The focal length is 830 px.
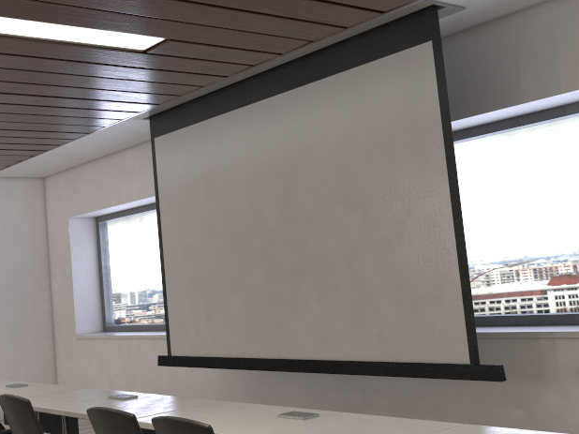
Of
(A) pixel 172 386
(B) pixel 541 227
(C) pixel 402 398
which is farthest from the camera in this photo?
(A) pixel 172 386

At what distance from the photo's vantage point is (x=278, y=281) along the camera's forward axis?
6.14 metres

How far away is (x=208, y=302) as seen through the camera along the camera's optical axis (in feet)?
22.3

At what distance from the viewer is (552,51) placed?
5.15 m

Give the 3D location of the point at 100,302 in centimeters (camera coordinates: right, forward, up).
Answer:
(-233, 1017, -105)

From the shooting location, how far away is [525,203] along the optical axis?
5.81 metres

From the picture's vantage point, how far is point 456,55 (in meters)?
5.68

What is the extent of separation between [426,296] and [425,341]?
0.27 m

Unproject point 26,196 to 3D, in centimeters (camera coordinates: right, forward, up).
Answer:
(-332, 1030, 26)

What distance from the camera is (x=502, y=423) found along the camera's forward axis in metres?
5.50

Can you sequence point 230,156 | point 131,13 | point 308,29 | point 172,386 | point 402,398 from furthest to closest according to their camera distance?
point 172,386 → point 230,156 → point 402,398 → point 308,29 → point 131,13

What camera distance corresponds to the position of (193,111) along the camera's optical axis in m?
6.90

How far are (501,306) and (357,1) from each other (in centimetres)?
327

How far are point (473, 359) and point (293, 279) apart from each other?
5.15 ft

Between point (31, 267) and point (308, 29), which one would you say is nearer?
point (308, 29)

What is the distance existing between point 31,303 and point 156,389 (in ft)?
8.36

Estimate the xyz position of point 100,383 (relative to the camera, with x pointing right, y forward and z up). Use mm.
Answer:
(-2162, 9469, -1908)

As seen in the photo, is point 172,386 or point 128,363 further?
point 128,363

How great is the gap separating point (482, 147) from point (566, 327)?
1410mm

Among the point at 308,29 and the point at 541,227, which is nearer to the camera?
the point at 308,29

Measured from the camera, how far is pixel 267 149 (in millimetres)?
6196

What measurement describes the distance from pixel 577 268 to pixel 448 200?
117 centimetres

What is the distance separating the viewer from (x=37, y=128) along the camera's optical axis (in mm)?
5169
